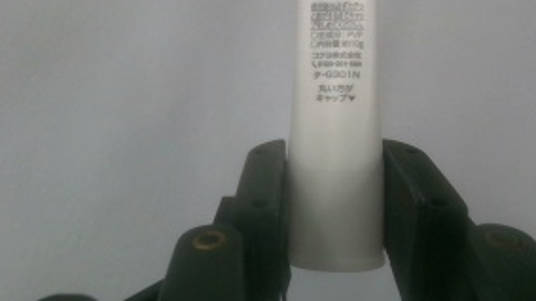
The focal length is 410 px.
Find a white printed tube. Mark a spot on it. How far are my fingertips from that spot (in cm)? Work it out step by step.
Where the fingertips would meet: at (329, 177), depth ~ 11.4 cm
White printed tube: at (336, 142), depth ~ 9.4 cm
Forward = object depth - fingertip depth = 9.4 - 11.4 = -2.0 cm
Right of the fingertips ~ 0.0 cm
Down from the fingertips ~ -0.9 cm
Total distance = sqrt(forward**2 + right**2 + down**2) = sqrt((-2.0)**2 + 0.0**2 + (-0.9)**2) = 2.2 cm
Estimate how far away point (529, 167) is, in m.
0.192
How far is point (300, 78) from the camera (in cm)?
9.5
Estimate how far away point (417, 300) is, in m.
0.079
